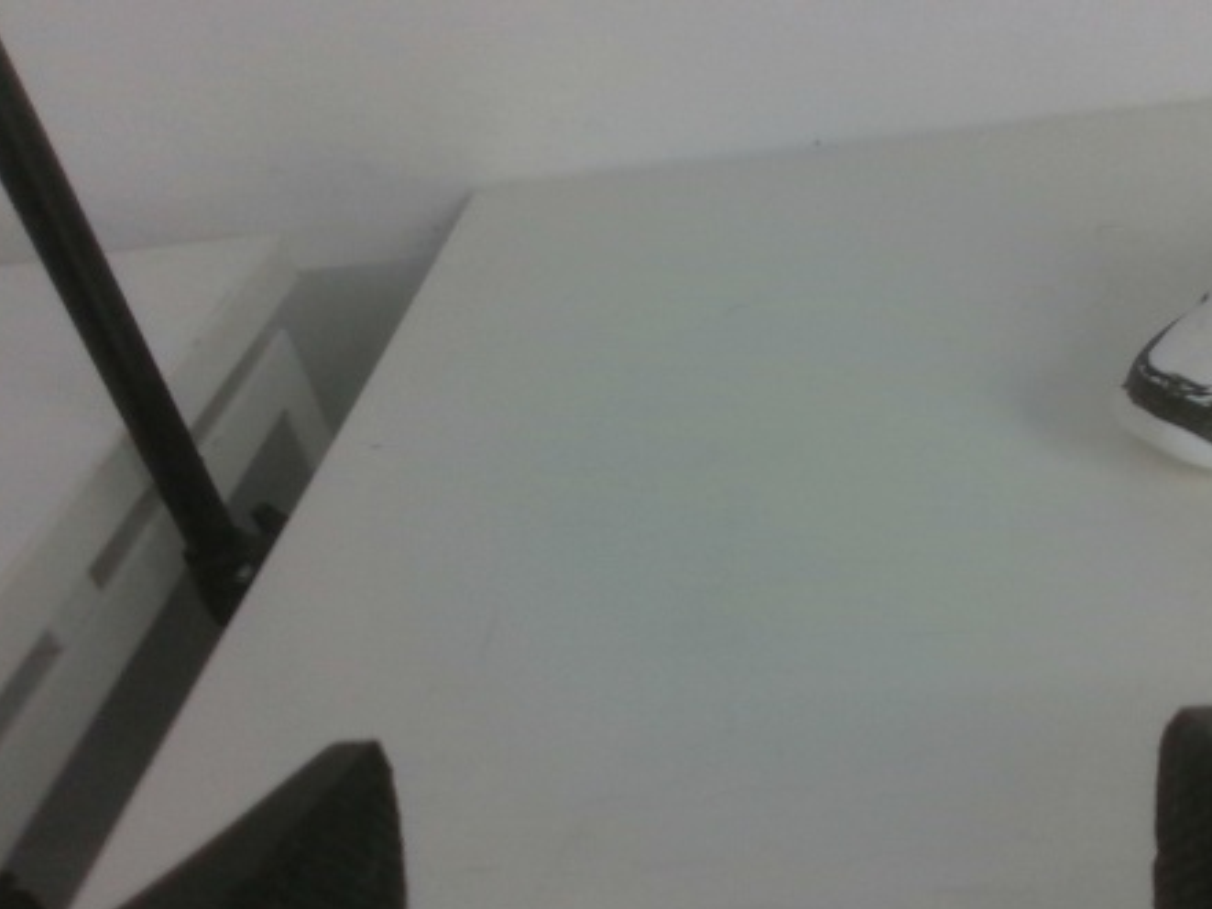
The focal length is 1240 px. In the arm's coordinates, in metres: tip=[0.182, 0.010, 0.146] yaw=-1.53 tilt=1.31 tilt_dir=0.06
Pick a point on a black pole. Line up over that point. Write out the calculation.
Black pole: pixel (94, 303)
Spot straight below the gripper: below the picture
Offset right in the picture ~ -0.233 m
Offset up in the picture ~ 0.308 m
Picture right, in the arm's axes = (cos(yaw), sin(yaw)) = (cos(-1.53), sin(-1.53)) = (0.041, -0.999)
Picture up, in the arm's axes = (-sin(yaw), cos(yaw)) = (0.999, 0.041)
Move = offset right * picture right + offset up * picture up = -0.233 * (0.041, -0.999) + 0.308 * (0.999, 0.041) = (0.298, 0.245) m
New position = tip + move = (0.182, 0.010) + (0.298, 0.245) = (0.480, 0.255) m
Distance to move = sqrt(0.298**2 + 0.245**2) = 0.386 m
Lined up already (within 0.02 m)? 0.386 >= 0.02, so no
